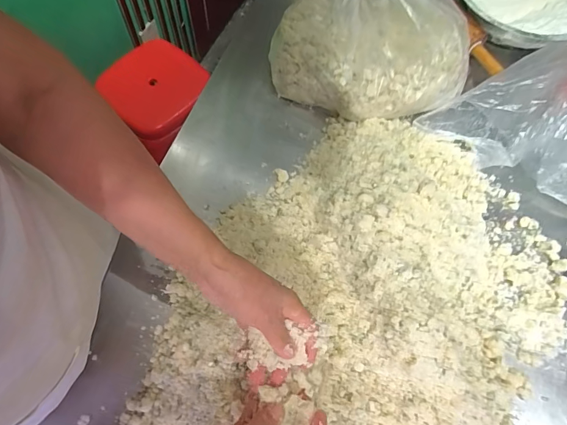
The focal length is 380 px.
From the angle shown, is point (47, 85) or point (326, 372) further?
point (326, 372)

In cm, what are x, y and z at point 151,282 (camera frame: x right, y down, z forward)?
(-20.1, 10.7, 55.7)

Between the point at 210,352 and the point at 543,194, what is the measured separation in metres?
0.584

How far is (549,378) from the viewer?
539 millimetres

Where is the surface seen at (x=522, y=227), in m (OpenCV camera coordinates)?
(0.369, 0.026, 0.623)

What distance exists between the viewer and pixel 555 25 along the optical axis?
723mm

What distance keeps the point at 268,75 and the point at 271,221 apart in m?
0.303

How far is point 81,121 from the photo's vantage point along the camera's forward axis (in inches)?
12.50

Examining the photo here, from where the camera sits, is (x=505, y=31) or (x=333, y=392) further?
(x=505, y=31)

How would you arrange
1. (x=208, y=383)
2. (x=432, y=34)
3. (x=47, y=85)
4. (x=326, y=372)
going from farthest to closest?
(x=432, y=34) > (x=326, y=372) > (x=208, y=383) > (x=47, y=85)

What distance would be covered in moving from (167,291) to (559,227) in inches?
24.53

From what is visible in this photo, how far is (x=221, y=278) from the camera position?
0.349 meters

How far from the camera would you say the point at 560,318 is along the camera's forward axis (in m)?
0.565

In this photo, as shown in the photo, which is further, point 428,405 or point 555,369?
point 555,369

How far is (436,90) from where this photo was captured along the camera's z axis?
632mm

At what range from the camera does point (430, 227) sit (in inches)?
21.32

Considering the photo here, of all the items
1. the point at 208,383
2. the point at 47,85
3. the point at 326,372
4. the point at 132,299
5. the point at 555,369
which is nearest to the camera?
the point at 47,85

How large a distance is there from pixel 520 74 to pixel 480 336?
408mm

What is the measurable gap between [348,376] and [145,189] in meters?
0.357

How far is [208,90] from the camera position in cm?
70.5

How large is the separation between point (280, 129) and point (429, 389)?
0.463 m

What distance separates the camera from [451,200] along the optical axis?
0.596 metres

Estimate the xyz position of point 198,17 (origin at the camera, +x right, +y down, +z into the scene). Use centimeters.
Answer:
(-34.5, -77.2, 153.0)
